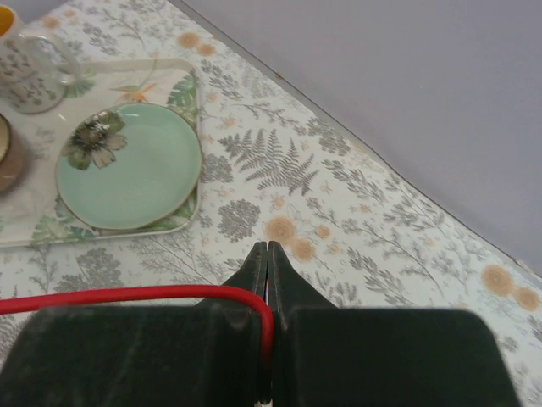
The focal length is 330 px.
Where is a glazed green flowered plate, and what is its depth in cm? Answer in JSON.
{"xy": [129, 165], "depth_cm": 47.2}
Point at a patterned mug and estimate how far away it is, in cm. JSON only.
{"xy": [32, 84], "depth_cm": 46.9}
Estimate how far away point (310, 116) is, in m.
0.528
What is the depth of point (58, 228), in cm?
44.5
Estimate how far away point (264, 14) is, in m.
0.510
